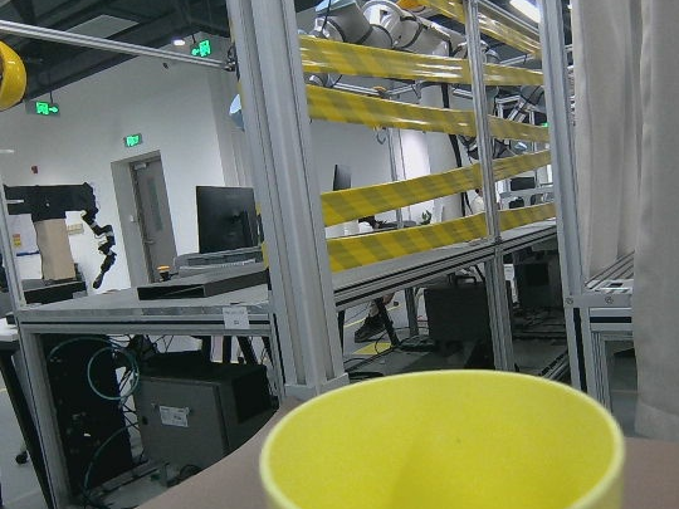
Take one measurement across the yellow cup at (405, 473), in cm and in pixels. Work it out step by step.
Actual size ≈ 7.0 cm
Edges: (262, 473), (620, 473)
Size in pixels = 620 − 262 = 358 px
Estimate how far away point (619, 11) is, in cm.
110.9
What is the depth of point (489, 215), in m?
2.142
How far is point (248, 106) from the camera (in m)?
0.403
